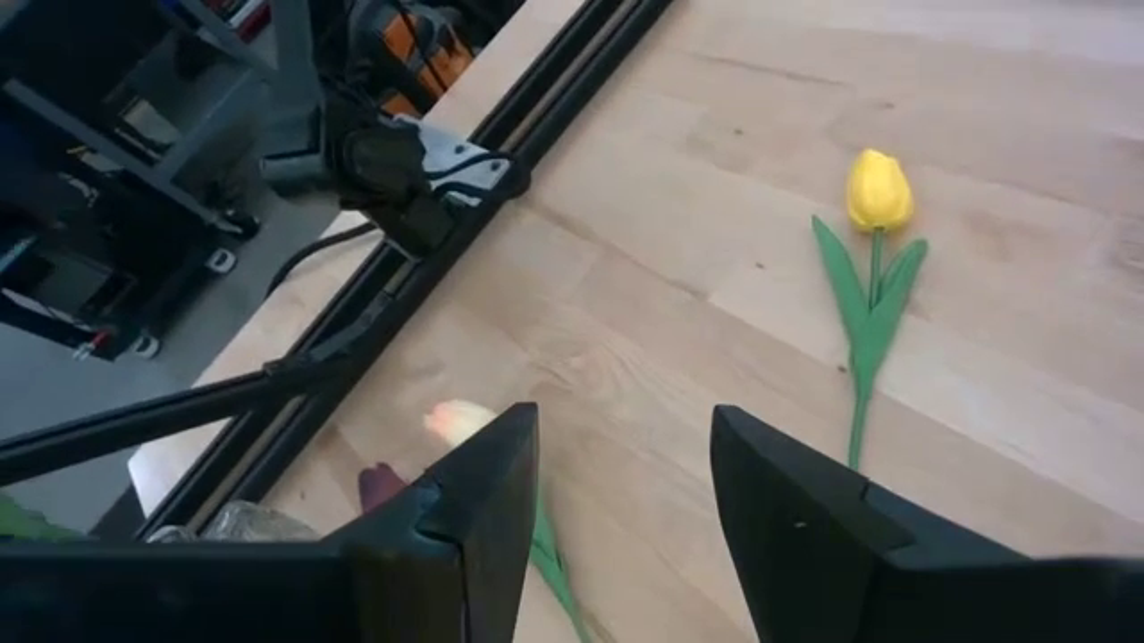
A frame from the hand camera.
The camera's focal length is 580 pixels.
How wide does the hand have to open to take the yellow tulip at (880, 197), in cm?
Approximately 3.3 centimeters.
